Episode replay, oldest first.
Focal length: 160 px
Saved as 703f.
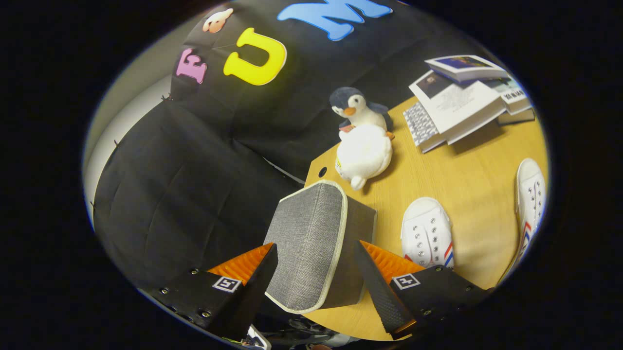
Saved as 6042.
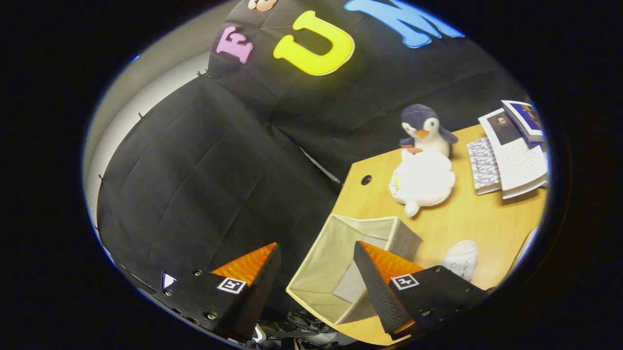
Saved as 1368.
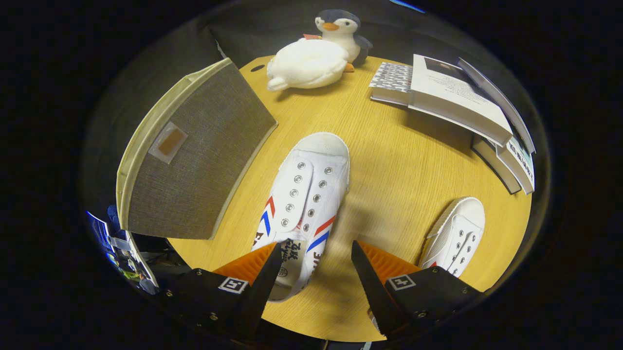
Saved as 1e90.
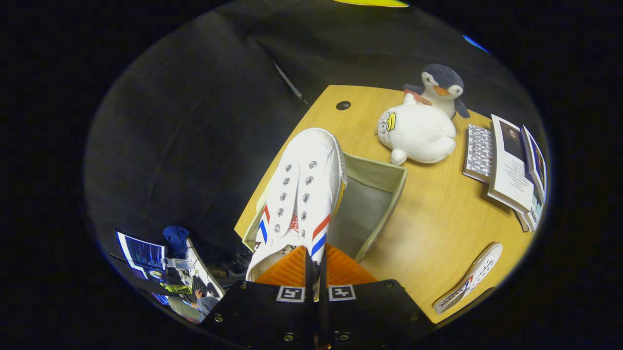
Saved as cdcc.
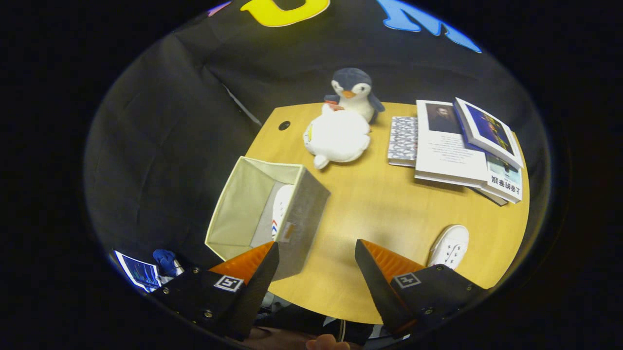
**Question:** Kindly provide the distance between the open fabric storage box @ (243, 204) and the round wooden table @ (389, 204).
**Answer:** ~38.1 cm

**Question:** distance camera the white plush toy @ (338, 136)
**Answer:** ~37.1 cm

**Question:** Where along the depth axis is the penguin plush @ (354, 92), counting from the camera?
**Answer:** ~32.3 cm

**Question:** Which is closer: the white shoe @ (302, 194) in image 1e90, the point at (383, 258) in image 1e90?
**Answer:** the white shoe @ (302, 194) in image 1e90

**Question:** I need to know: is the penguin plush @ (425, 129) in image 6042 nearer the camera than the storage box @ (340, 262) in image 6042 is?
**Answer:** yes

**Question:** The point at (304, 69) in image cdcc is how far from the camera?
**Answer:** ~48.4 cm

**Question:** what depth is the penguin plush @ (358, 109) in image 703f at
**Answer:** ~38.3 cm

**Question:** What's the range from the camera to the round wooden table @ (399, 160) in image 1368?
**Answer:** ~20.9 cm

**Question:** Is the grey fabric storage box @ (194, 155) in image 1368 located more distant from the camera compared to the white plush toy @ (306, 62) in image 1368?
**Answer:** no

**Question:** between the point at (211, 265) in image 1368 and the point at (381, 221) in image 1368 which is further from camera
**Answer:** the point at (211, 265) in image 1368

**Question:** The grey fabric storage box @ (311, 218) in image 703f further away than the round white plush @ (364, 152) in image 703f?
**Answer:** no

